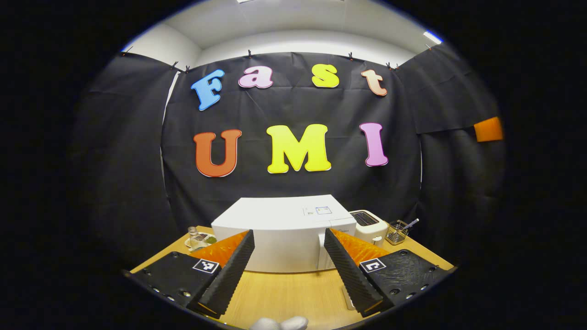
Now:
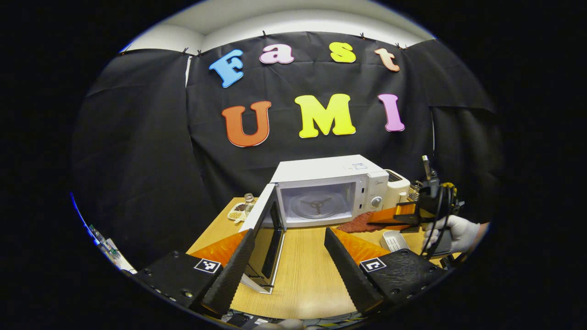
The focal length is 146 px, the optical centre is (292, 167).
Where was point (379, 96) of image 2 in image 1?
[360, 126]
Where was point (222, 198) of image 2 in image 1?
[186, 223]
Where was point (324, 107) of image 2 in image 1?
[298, 139]
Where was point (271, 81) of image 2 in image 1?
[245, 108]
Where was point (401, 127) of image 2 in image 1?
[384, 161]
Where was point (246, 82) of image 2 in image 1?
[220, 107]
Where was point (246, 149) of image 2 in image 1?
[212, 179]
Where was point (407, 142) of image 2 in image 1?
[390, 177]
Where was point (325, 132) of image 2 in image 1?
[296, 167]
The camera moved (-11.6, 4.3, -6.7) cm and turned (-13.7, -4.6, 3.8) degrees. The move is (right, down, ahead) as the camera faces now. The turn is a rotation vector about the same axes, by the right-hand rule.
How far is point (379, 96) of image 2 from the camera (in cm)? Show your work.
Match in image 1: (360, 126)
Lens distortion: too large to triangulate
Depth ≈ 71.3 cm
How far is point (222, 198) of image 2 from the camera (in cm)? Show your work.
Match in image 1: (186, 223)
Lens distortion: too large to triangulate
Depth ≈ 87.8 cm
